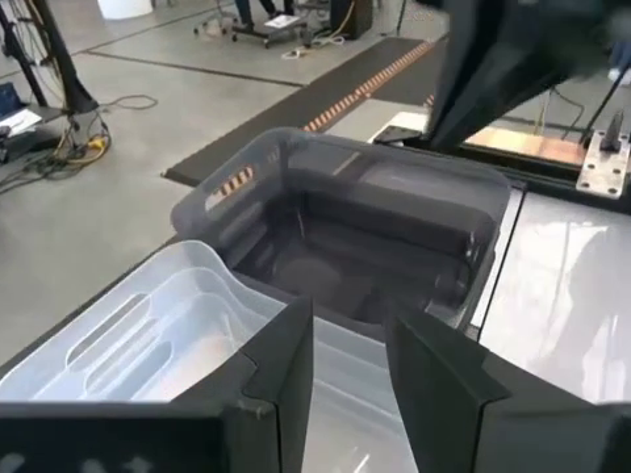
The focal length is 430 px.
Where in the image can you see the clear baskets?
(137, 343)

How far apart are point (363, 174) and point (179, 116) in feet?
9.65

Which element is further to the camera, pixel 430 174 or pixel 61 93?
pixel 61 93

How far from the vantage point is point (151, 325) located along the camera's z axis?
0.27 m

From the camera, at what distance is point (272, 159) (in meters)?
0.37

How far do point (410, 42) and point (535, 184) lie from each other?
3732 mm

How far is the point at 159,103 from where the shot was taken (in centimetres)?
321.9

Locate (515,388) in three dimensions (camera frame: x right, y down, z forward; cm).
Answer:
(2.9, 2.2, 6.1)

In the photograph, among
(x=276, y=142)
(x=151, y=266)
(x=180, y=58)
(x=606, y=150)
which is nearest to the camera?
(x=151, y=266)

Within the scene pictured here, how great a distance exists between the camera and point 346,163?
351 millimetres

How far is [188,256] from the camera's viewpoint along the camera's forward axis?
0.27m

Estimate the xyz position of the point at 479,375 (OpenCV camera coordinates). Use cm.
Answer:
(2.5, 2.1, 6.6)

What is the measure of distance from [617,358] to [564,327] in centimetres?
4.7

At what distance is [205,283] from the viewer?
0.935ft

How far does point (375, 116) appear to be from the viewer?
2.75 meters

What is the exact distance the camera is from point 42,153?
272.4 centimetres

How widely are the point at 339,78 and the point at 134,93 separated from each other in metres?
1.65

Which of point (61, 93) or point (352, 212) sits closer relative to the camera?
point (352, 212)
